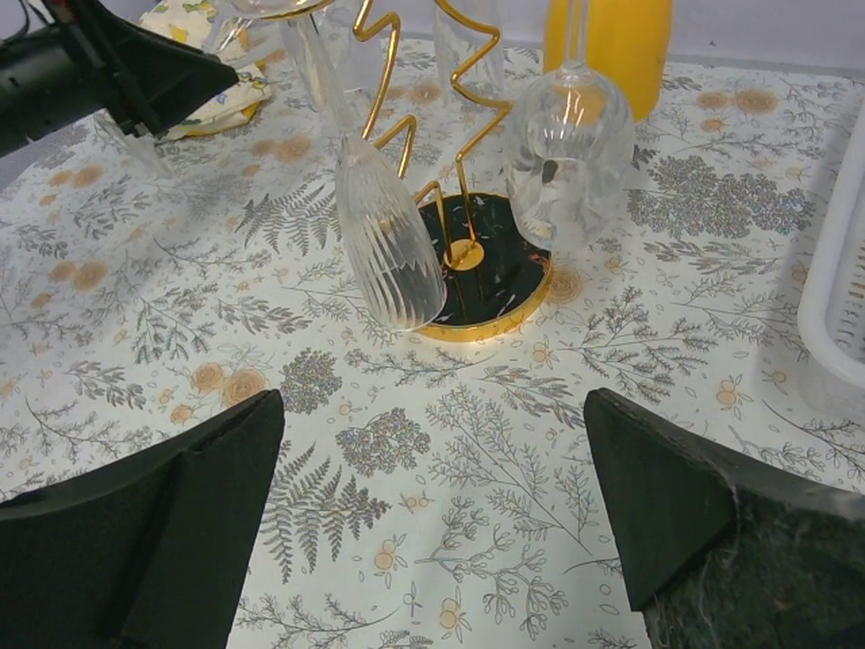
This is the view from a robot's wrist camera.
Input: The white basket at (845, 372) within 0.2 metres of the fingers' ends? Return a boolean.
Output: false
